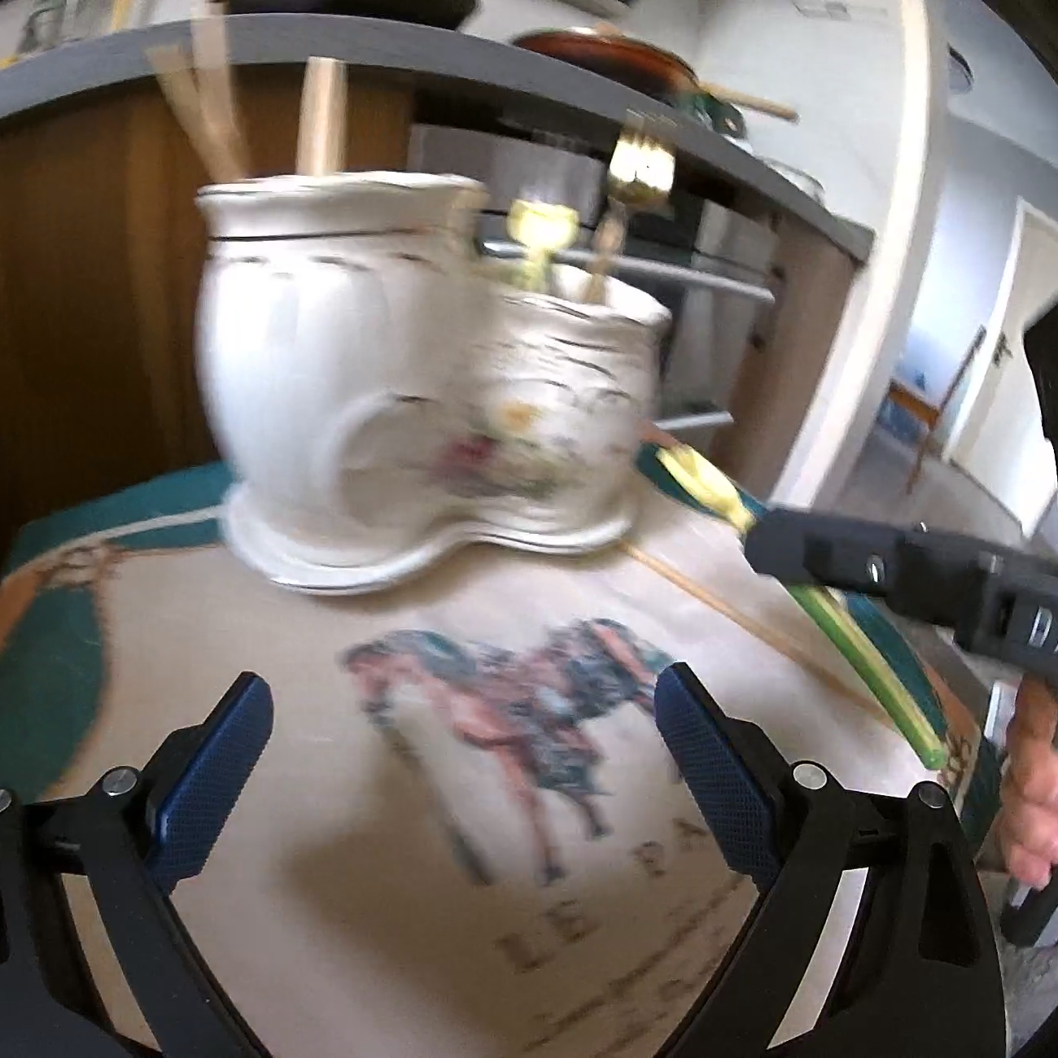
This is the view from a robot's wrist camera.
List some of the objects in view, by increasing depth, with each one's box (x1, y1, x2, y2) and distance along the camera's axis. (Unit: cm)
1. white ceramic utensil holder: [198, 173, 668, 593], 13.6 cm
2. gold fork: [580, 111, 675, 304], 18.5 cm
3. green yellow plastic utensil: [507, 199, 579, 294], 19.2 cm
4. wooden stick: [618, 541, 894, 727], 19.7 cm
5. silver oven: [409, 125, 776, 448], 53.6 cm

